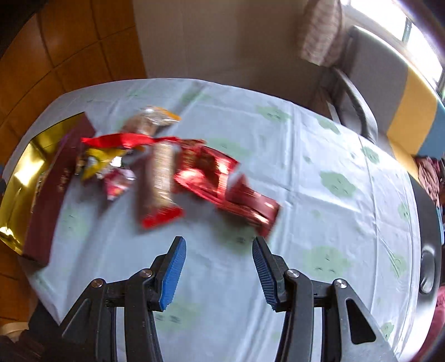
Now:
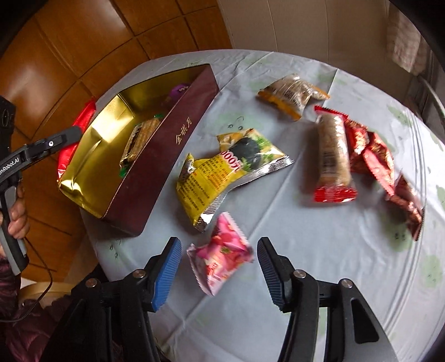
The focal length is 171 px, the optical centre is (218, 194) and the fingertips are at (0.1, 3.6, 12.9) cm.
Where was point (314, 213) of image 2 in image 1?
[145, 236]
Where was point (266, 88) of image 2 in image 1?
[123, 127]
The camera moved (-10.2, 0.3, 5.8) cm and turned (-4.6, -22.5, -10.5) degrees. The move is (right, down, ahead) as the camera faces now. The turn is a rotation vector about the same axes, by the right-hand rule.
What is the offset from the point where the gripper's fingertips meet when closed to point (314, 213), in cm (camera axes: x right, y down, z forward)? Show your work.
Match in image 1: (145, 236)
Lens distortion: too large to triangulate
Depth ≈ 13.5 cm
Right of the camera ≈ 8.5 cm
Down from the camera ≈ 1.7 cm
Offset = (right, down, depth) − fingertips = (8.5, 1.7, 13.5) − (0.1, 3.6, 12.9) = (8.4, -1.9, 0.6) cm
Would closing now pinch that exact spot? no
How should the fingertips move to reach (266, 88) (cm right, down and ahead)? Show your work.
Match in image 1: (123, 127)
Lens distortion: too large to triangulate
Depth ≈ 19.9 cm
Right of the camera ≈ 6.7 cm
Down from the camera ≈ -14.7 cm
Offset = (right, down, depth) − fingertips = (6.7, -14.7, 19.9) − (0.1, 3.6, 12.9) = (6.6, -18.3, 7.0) cm
Would closing now pinch that exact spot? no
